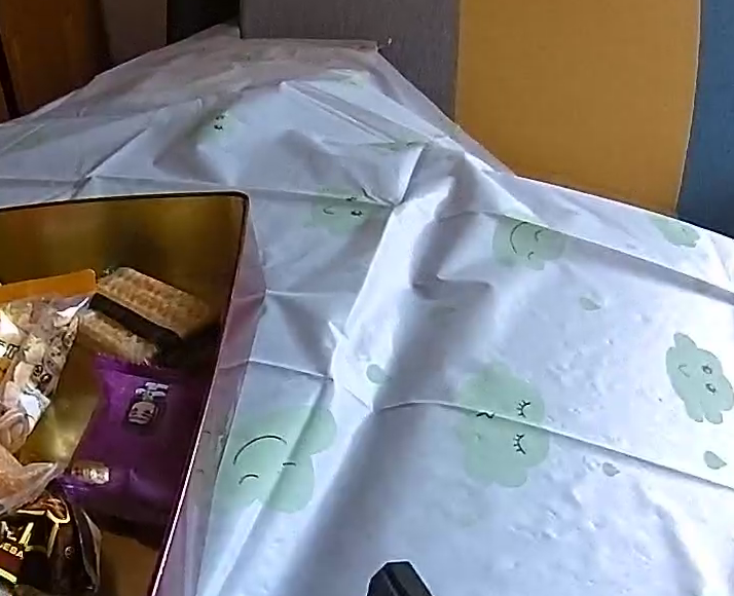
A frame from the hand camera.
* **the surface at x=622, y=65 compared to the surface at x=121, y=401, nearer:** The surface at x=121, y=401.
* **camera proximity the surface at x=476, y=260 vs the surface at x=693, y=394:** The surface at x=693, y=394.
* **camera depth of the surface at x=338, y=493:** 23 cm.
